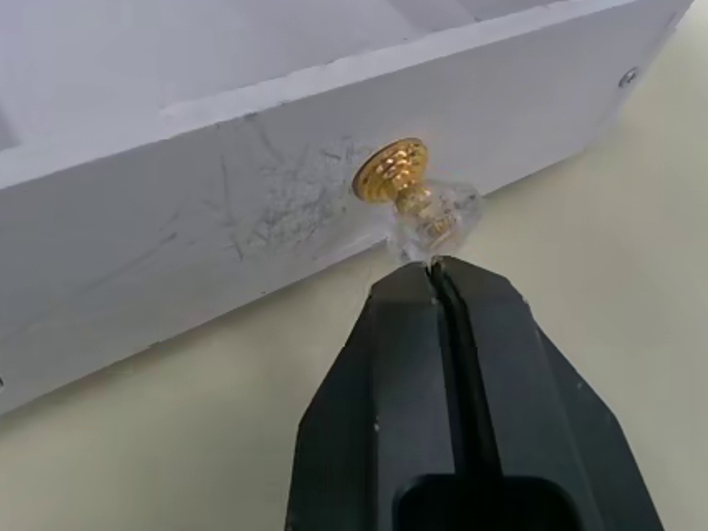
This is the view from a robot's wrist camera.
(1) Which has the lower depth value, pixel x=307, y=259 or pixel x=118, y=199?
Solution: Pixel x=118, y=199.
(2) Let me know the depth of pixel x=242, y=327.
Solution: 12 centimetres.
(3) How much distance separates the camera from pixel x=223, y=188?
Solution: 9 centimetres.
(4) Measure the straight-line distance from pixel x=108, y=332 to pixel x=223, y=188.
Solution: 3 centimetres.
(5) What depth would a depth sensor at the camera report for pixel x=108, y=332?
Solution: 10 centimetres.
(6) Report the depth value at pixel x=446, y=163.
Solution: 11 centimetres.
